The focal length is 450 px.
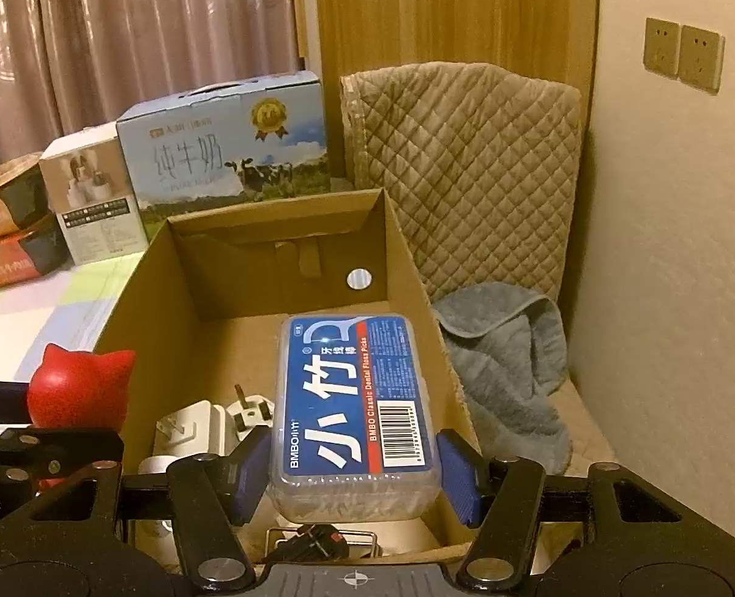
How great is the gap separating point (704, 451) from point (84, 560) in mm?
759

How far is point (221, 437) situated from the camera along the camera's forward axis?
299 millimetres

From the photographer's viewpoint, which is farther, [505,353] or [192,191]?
[505,353]

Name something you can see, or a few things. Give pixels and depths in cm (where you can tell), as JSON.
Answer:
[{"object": "blue milk carton", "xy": [227, 149], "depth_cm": 54.6}, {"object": "quilted chair cover", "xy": [466, 161], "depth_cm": 70.5}, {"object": "dental floss pick box", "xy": [353, 394], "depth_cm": 14.0}, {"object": "grey towel", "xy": [509, 351], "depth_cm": 72.5}, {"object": "cardboard box", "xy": [399, 271]}, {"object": "white carton", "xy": [93, 198], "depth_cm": 53.6}]

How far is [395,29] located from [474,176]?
0.271m

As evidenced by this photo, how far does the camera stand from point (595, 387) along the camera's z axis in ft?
2.787

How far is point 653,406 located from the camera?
2.177ft

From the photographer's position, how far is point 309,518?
0.123 metres

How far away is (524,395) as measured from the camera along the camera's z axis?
0.681 m

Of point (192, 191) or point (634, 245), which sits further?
point (634, 245)

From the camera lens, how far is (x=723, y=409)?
0.495 m

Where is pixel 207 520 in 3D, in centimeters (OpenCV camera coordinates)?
(-2.7, 3.7, 6.8)

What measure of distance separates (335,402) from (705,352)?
64.6 centimetres

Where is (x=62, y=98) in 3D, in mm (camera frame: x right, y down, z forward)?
(-982, -674, 1146)

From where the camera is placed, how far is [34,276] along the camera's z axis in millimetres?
560

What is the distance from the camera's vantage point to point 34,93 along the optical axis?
1162 millimetres

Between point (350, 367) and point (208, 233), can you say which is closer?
point (350, 367)

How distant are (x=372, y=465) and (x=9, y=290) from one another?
0.701 m
